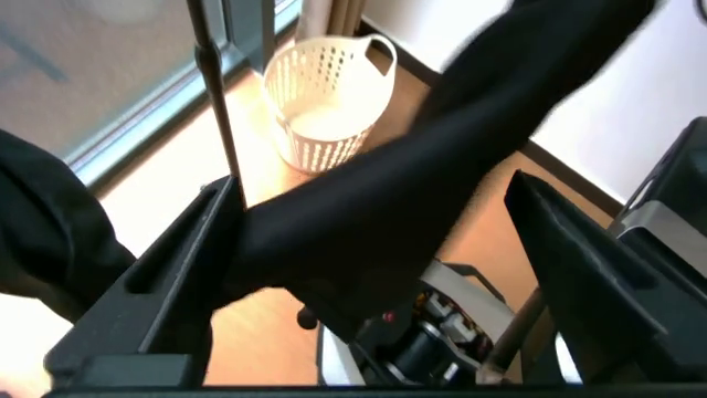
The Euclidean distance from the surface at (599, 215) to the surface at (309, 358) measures 134.7 centimetres.
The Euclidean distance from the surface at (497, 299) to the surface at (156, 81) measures 131.6 centimetres.
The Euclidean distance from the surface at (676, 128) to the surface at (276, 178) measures 137.4 centimetres.
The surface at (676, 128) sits 116.5 centimetres from the camera.
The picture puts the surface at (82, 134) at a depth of 111.5 centimetres.
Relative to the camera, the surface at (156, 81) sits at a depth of 121.5 centimetres.
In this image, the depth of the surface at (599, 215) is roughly 153.6 centimetres.
